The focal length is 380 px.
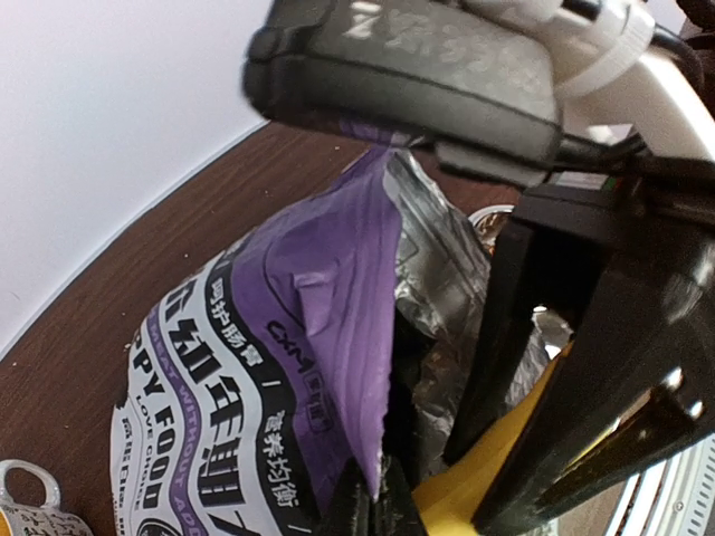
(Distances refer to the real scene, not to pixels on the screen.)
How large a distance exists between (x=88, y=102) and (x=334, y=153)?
374 millimetres

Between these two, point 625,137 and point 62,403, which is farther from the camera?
point 62,403

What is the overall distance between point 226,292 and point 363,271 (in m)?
0.063

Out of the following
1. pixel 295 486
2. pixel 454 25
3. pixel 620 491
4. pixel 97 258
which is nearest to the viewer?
pixel 454 25

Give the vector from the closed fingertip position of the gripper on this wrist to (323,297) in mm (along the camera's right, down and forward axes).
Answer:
(-13, -48, 13)

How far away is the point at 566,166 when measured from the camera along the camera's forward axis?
76mm

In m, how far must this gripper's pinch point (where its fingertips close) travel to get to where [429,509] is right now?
0.024

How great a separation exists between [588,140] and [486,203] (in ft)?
1.439

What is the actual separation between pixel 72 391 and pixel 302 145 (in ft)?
1.599

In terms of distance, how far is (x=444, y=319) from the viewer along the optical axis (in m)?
0.165

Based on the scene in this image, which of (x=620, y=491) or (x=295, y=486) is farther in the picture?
(x=620, y=491)

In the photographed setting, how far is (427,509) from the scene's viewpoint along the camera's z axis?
0.098m

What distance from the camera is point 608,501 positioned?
26.5 centimetres

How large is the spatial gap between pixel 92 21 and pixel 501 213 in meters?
0.569

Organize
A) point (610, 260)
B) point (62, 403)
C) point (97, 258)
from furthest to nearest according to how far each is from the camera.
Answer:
point (97, 258) > point (62, 403) > point (610, 260)

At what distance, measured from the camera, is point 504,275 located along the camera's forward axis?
0.103 m

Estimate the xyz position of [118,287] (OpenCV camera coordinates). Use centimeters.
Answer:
(-32.8, 1.1, 42.4)

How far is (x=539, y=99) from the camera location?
0.049m

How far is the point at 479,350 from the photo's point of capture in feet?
0.348

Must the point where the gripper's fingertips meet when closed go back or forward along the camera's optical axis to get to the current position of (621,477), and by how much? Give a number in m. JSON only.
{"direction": "back", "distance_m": 0.020}

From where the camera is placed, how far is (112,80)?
37.8 centimetres

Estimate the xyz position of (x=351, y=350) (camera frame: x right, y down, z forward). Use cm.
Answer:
(-0.4, 1.7, 9.1)

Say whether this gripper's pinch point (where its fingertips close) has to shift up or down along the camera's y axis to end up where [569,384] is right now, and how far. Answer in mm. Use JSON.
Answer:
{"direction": "up", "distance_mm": 32}

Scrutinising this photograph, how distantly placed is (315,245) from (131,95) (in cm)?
49.8

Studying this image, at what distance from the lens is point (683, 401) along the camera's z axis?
0.063 meters

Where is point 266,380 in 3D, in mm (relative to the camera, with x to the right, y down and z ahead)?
(-35, 35, 126)

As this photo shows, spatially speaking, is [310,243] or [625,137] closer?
[625,137]
